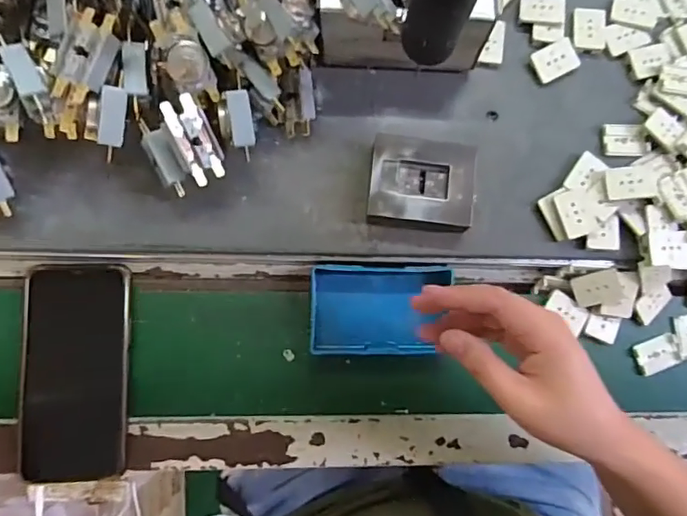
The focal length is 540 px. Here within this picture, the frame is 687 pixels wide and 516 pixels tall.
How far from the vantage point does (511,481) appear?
1.802 ft

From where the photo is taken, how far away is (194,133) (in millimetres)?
379

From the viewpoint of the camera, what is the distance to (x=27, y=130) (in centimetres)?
41.0

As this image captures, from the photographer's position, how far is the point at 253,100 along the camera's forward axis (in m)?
0.393

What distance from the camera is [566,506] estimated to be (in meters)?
0.542

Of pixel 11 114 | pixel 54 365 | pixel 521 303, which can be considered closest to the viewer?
pixel 521 303

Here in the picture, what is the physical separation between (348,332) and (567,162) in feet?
0.756

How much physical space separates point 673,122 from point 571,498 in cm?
38.8

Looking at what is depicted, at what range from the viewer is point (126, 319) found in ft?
1.430

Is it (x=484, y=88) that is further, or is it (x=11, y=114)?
(x=484, y=88)

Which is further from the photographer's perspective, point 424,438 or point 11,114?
point 424,438

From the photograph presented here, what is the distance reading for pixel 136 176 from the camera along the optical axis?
1.391 feet

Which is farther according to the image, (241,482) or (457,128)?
(241,482)

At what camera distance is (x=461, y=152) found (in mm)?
403

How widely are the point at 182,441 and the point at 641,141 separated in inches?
17.48

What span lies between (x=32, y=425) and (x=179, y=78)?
0.908 feet

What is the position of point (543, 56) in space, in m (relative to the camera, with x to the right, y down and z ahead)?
(0.167, -0.167, 0.433)

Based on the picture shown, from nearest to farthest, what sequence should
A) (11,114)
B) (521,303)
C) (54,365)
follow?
(521,303)
(11,114)
(54,365)

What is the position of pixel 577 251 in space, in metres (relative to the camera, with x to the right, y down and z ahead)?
(0.191, -0.005, 0.420)

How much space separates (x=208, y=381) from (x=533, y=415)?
260 millimetres

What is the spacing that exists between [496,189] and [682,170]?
0.150 m

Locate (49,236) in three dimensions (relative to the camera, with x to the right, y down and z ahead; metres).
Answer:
(-0.220, -0.016, 0.425)

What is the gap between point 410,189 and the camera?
1.349 feet
